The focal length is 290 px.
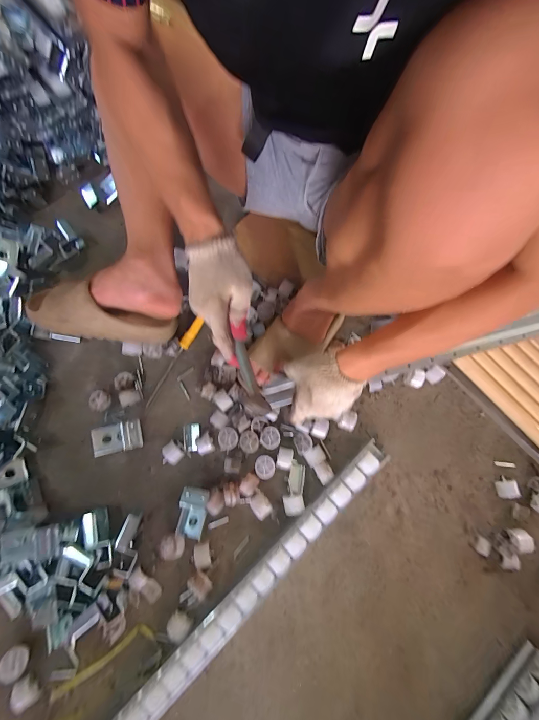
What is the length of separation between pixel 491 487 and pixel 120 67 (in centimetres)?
80.9

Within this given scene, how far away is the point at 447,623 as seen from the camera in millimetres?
474

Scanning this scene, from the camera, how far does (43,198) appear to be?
635mm

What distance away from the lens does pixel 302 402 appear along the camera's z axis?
1.379 ft

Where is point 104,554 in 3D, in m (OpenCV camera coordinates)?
(-0.265, 0.312, 0.463)

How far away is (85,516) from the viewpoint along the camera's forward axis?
0.474m

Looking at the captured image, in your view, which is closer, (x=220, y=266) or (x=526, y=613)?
(x=220, y=266)

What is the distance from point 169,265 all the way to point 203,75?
0.311 m

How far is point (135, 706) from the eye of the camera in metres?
0.417

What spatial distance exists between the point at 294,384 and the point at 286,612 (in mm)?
380

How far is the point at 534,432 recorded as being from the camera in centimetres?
55.3

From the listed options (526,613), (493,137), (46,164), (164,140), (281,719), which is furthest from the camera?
(46,164)

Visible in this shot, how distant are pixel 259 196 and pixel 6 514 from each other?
0.674 metres

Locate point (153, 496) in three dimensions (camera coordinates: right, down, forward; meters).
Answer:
(-0.209, 0.246, 0.519)

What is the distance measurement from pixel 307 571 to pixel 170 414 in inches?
14.39

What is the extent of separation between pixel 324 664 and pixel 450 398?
501 millimetres

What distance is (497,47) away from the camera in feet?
0.407

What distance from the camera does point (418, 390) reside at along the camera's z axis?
22.41 inches

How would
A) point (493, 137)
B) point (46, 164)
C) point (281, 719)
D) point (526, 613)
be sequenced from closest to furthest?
point (493, 137)
point (281, 719)
point (526, 613)
point (46, 164)

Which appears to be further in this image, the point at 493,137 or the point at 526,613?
the point at 526,613

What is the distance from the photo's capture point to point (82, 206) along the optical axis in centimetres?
63.9

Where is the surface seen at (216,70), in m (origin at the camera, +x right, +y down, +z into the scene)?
(-0.086, -0.469, 0.469)

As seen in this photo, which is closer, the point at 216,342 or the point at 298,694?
the point at 216,342
